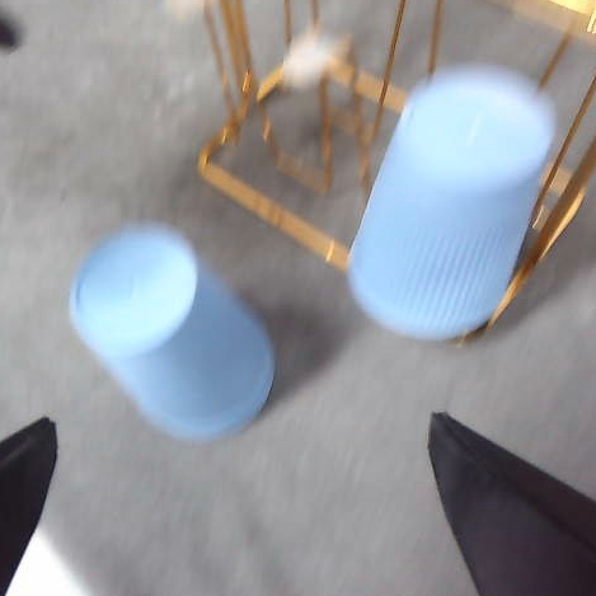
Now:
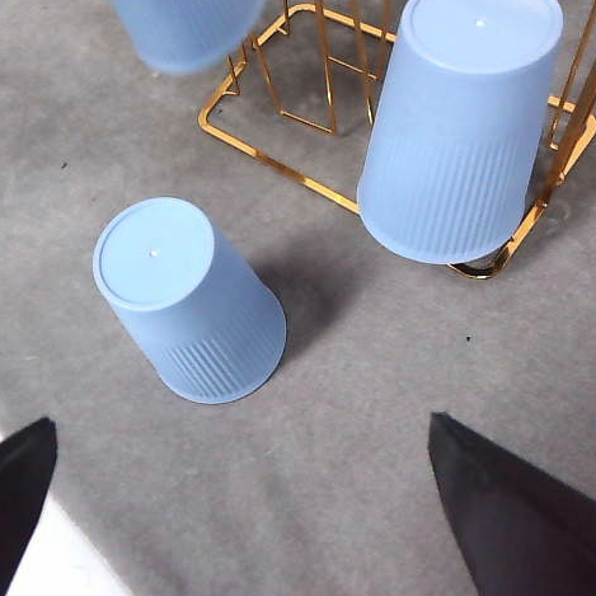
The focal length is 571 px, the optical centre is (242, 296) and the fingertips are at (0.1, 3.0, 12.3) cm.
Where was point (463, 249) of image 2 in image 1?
[449, 321]
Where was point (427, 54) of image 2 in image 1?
[424, 154]
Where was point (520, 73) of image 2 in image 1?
[510, 180]
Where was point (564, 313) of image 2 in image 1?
[542, 377]
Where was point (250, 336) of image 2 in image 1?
[236, 377]
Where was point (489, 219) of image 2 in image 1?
[475, 297]
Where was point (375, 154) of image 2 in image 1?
[369, 229]
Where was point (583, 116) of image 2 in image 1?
[575, 191]
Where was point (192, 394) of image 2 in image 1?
[177, 433]
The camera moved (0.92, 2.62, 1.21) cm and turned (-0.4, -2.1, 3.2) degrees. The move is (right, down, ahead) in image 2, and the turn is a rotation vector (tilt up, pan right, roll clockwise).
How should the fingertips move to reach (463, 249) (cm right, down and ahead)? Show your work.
In image 1: (449, 321)
Lens distortion: small
Corrected for the turn = (449, 321) rotated by (0.4, 2.1, -3.2) degrees = (474, 305)
Shift in y = 305 − 249 = 56 px
Pixels from centre = 305 − 296 = 9 px
Depth = (focal length × move down − pixels from centre × move ahead) ÷ shift = (571 × 2.62 − 9 × 1.21) ÷ 56 = (1496.02 − 10.89) ÷ 56 = 1485.13 ÷ 56 = 26.5 cm
Right of the camera = (x − centre x) × depth ÷ focal length = (463 − 242) × 26.5 ÷ 571 = 10.3 cm
Down from the camera = (y − centre y) × depth ÷ focal length = (249 − 296) × 26.5 ÷ 571 = -2.2 cm
Offset = (right, down, depth) − fingertips = (10.3, -2.2, 26.5) − (0.1, 3.0, 12.3) = (10.2, -5.2, 14.2) cm
Between the fingers? no
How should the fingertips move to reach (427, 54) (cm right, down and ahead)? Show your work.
In image 1: (424, 154)
Lens distortion: small
Corrected for the turn = (424, 154) rotated by (0.4, 2.1, -3.2) degrees = (439, 137)
Shift in y = 137 − 54 = 83 px
Pixels from centre = 137 − 296 = -159 px
Depth = (focal length × move down − pixels from centre × move ahead) ÷ shift = (571 × 2.62 − (-159) × 1.21) ÷ 83 = (1496.02 − (-192.39)) ÷ 83 = 1688.41 ÷ 83 = 20.3 cm
Right of the camera = (x − centre x) × depth ÷ focal length = (427 − 242) × 20.3 ÷ 571 = 6.6 cm
Down from the camera = (y − centre y) × depth ÷ focal length = (54 − 296) × 20.3 ÷ 571 = -8.6 cm
Offset = (right, down, depth) − fingertips = (6.6, -8.6, 20.3) − (0.1, 3.0, 12.3) = (6.5, -11.6, 8.0) cm
Between the fingers? no
